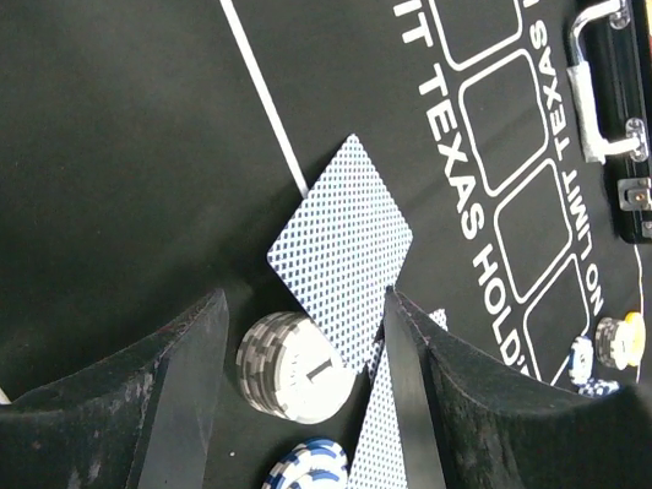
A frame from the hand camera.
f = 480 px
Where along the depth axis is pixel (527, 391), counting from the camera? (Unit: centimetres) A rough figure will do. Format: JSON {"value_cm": 7}
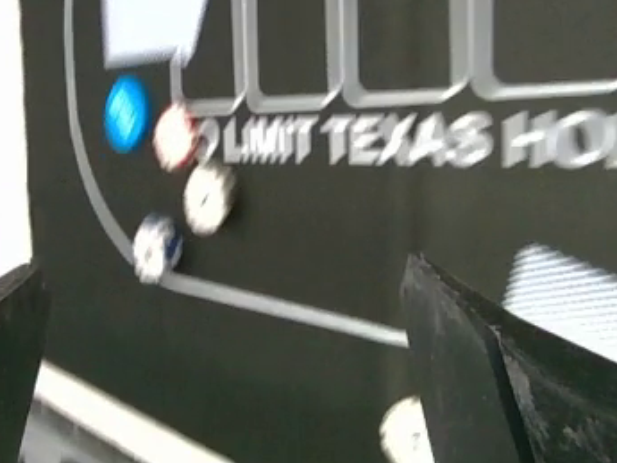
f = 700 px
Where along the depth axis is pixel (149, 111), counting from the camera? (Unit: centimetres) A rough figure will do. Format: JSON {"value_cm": 51}
